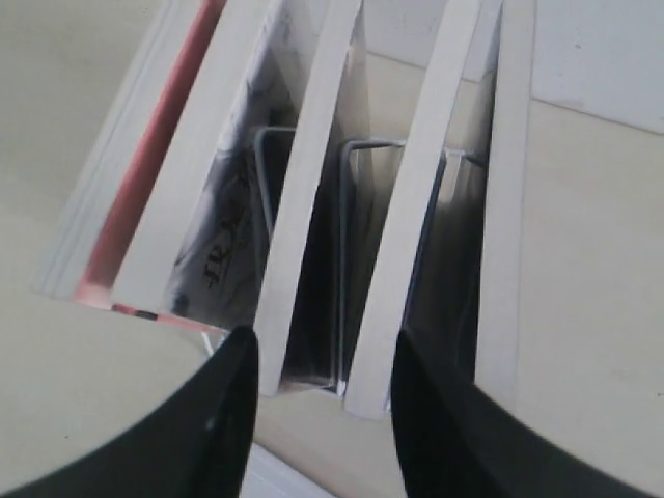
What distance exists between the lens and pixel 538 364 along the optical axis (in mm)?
328

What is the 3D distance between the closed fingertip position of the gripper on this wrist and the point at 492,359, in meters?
0.04

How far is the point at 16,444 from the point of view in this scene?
0.36 m

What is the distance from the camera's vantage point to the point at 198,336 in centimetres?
36.8

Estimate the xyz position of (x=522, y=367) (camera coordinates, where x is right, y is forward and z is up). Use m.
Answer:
(0.123, 0.330, -0.090)

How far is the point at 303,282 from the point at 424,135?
6.2cm

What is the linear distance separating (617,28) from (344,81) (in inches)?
7.86

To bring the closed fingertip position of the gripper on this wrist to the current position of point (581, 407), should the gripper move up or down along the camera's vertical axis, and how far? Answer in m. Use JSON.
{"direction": "down", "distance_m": 0.079}

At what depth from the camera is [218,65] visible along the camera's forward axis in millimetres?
184

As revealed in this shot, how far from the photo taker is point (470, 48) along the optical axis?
17.6 centimetres

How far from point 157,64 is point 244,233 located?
2.88 inches

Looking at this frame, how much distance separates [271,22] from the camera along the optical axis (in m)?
0.19

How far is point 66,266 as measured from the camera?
0.17m

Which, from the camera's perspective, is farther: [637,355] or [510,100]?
[637,355]

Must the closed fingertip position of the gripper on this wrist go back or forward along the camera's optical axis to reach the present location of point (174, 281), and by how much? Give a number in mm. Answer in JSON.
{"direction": "forward", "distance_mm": 46}

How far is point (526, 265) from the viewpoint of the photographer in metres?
0.35

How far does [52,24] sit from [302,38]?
36.1 cm

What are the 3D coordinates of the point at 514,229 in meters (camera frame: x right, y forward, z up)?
(0.052, 0.145, -0.001)

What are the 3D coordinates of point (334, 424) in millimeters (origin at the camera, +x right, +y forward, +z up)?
(3, 337, -130)

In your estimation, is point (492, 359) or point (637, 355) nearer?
point (492, 359)

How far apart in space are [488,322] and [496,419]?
58 mm

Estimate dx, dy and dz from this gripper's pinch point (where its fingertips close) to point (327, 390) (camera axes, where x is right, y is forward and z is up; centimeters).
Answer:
(-0.1, 21.2, -7.4)

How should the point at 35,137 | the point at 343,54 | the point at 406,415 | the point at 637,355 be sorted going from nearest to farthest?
the point at 406,415 → the point at 343,54 → the point at 637,355 → the point at 35,137

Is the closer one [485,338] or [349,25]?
[485,338]

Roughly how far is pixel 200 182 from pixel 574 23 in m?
0.25

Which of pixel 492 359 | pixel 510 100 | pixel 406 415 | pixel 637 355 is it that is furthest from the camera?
pixel 637 355

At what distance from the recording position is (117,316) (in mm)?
382
